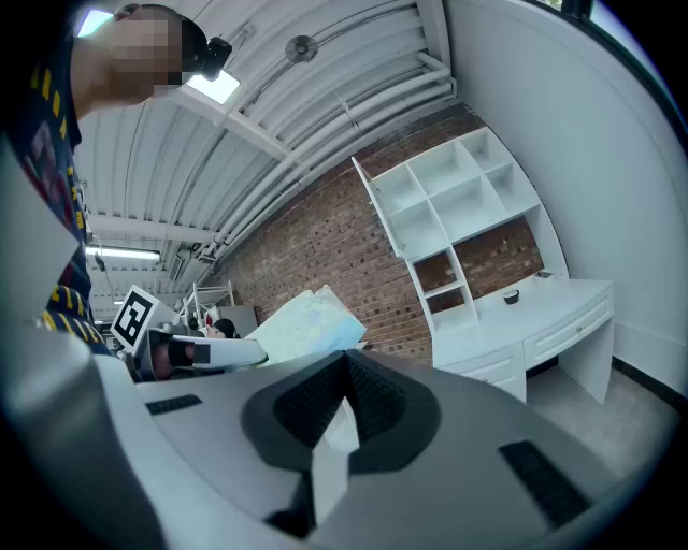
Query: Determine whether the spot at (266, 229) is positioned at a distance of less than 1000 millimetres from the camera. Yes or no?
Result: no
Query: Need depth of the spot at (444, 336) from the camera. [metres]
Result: 0.815 metres
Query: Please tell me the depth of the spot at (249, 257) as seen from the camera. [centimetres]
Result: 234.1 centimetres
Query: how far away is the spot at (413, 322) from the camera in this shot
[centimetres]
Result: 125.8 centimetres
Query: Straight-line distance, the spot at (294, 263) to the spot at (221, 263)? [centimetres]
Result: 216.0 centimetres
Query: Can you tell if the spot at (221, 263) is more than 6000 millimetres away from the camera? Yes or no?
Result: no
